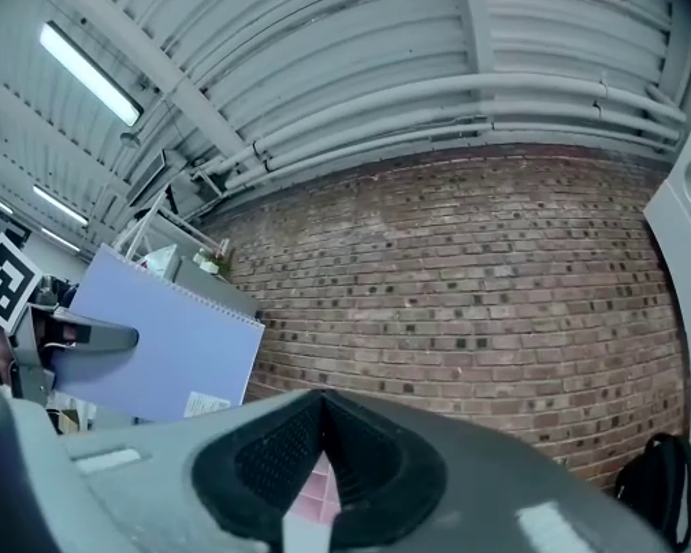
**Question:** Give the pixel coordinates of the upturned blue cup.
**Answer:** I can't answer that: there isn't an upturned blue cup in the photo.

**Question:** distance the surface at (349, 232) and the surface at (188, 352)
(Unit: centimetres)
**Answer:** 104.7 cm

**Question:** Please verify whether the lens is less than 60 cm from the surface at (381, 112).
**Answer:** No

